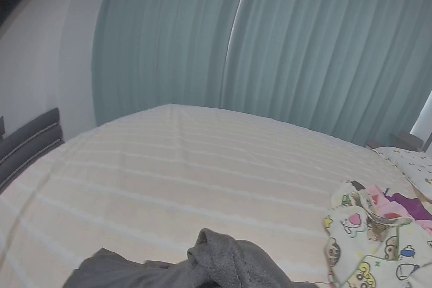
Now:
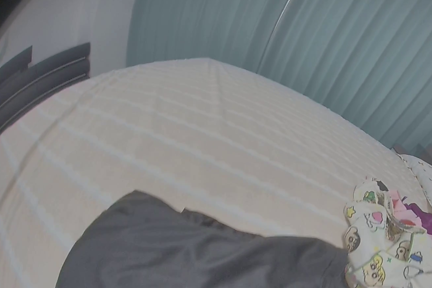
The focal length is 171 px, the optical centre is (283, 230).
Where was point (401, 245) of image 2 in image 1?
[388, 243]
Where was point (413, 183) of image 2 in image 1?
[393, 172]
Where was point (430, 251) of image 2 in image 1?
[422, 240]
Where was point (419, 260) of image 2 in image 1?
[411, 254]
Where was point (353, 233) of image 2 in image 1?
[332, 245]
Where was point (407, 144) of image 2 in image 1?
[379, 137]
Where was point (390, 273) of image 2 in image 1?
[382, 279]
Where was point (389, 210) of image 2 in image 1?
[369, 208]
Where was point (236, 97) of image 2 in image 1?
[198, 136]
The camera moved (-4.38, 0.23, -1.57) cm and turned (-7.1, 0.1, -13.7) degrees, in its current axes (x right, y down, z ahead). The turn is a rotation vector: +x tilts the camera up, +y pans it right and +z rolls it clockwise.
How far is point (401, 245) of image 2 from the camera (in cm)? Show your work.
Same point in image 1: (388, 243)
Lens distortion: too large to triangulate
Estimated depth ≈ 23.7 cm
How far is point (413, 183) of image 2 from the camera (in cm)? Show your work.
Same point in image 1: (393, 172)
Lens distortion: too large to triangulate
Estimated depth ≈ 76.5 cm
